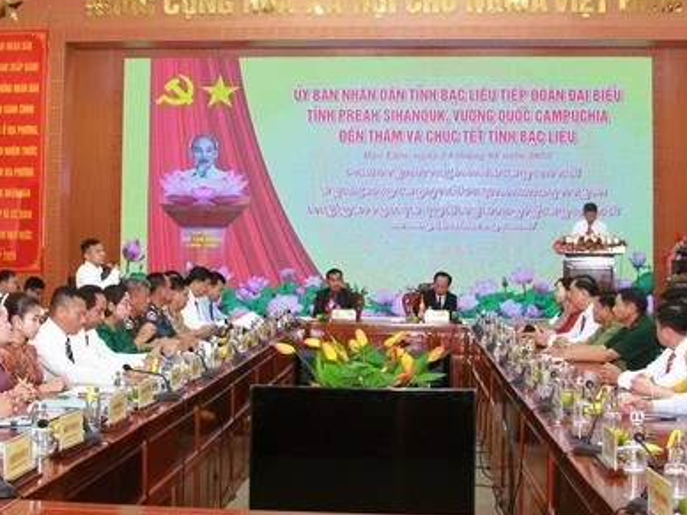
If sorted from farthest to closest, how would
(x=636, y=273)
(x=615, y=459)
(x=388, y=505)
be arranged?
(x=636, y=273), (x=388, y=505), (x=615, y=459)

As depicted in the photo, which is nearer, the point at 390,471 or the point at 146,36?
the point at 390,471

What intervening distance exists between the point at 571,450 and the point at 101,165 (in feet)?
21.5

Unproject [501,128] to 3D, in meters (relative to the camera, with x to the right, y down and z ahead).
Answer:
(1.32, -1.08, 7.96)

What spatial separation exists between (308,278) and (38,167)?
237 cm

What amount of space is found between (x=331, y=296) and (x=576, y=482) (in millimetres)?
5189

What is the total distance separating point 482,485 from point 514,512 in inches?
32.7

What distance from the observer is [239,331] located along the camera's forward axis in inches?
211

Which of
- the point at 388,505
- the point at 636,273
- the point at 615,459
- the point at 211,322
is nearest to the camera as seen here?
the point at 615,459

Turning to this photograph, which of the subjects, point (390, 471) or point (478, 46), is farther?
point (478, 46)

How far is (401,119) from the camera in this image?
26.4 feet

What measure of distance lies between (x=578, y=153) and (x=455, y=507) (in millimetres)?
5765

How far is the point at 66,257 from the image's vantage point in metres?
8.12

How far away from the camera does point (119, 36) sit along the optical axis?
7.85m

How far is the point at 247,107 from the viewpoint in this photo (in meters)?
8.12

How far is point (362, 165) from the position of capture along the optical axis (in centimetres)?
809

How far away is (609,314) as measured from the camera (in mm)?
5104

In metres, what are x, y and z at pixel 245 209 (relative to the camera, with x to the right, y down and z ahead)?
(-0.82, -0.40, 8.14)

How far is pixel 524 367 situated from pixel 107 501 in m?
2.16

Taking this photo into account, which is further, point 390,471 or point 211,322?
point 211,322

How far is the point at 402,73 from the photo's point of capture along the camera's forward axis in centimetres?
806

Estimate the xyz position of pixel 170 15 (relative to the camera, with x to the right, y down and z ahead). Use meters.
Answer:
(-1.39, -1.96, 7.84)

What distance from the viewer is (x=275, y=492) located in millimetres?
2575
